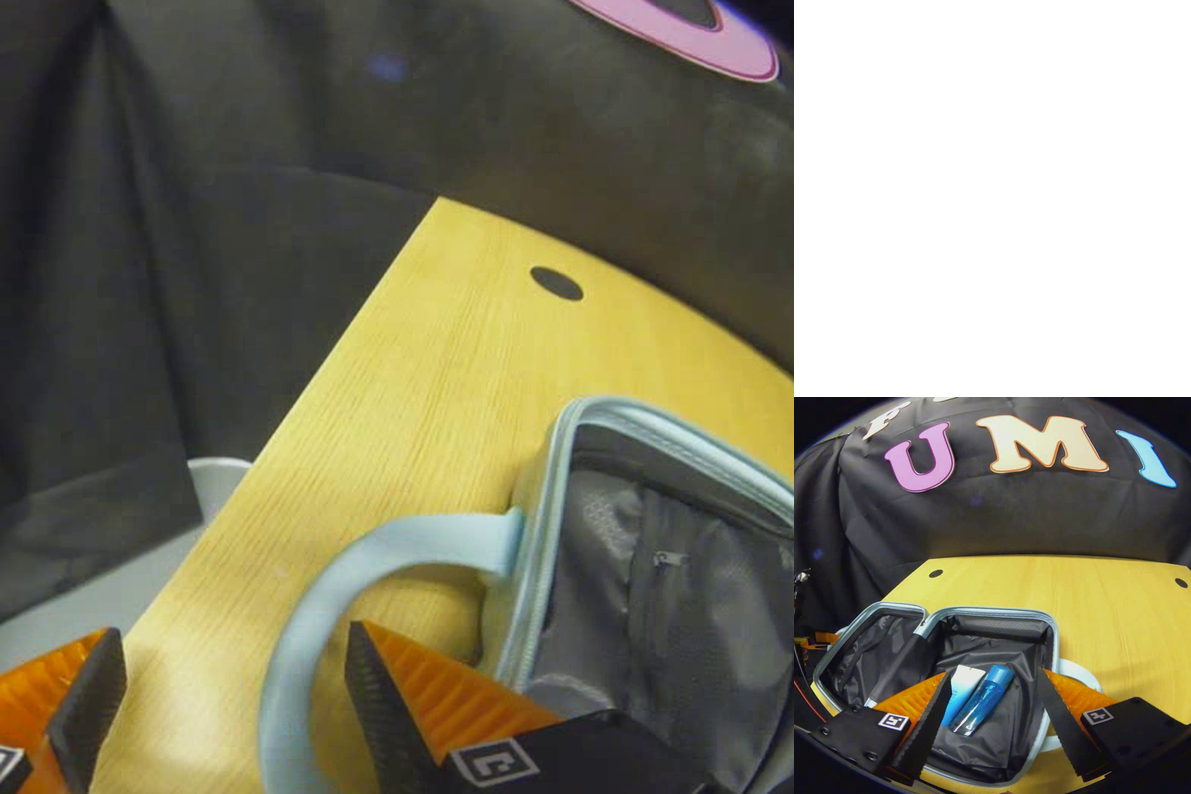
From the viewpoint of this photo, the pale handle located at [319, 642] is 0.14 meters away.
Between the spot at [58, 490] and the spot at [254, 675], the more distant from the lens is the spot at [58, 490].
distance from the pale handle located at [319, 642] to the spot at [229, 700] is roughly 0.04 meters
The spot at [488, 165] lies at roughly 0.49 meters from the camera.
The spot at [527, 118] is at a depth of 0.42 meters.
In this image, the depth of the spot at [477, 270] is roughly 0.43 meters.
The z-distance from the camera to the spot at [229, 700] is 0.13 meters.
